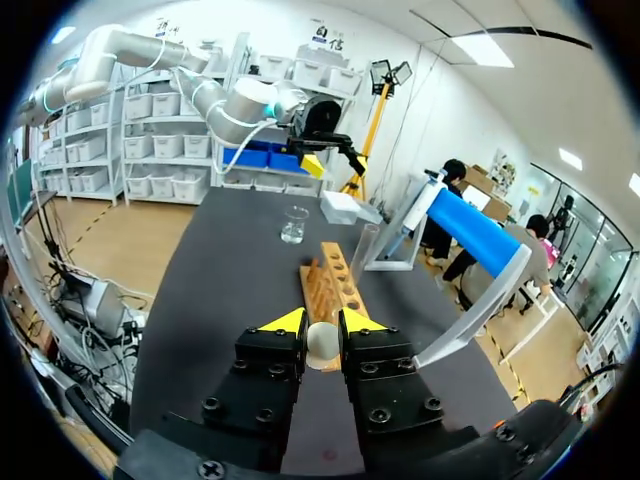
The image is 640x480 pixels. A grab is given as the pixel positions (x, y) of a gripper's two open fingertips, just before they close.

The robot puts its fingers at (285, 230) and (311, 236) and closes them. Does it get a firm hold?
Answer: No

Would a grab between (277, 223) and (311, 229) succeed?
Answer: Yes

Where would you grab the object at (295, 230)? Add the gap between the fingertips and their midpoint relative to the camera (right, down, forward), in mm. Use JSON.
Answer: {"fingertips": [[278, 224], [311, 229]], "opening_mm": 86, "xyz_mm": [-75, -17, 536]}

